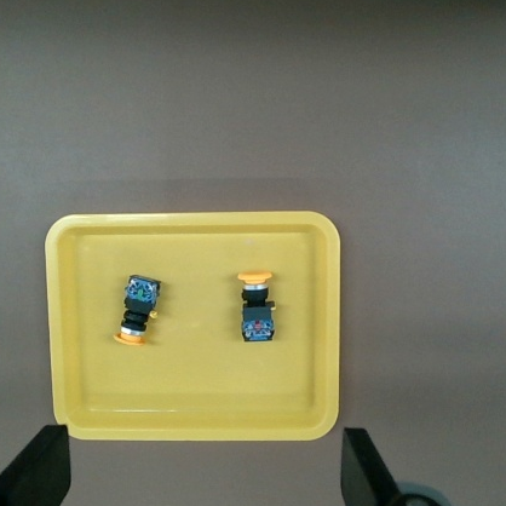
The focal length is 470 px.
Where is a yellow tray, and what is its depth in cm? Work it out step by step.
Position in the image: (196, 383)
Opposite edges: (50, 326), (338, 326)
Apparent span = 338 - 50 = 288 px
True span ≈ 33.0 cm
Distance from the camera = focal length * true span / apparent span = 470 * 33.0 / 288 = 53.9 cm
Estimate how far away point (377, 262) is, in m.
0.545
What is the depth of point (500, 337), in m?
0.548
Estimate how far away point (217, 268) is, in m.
0.553
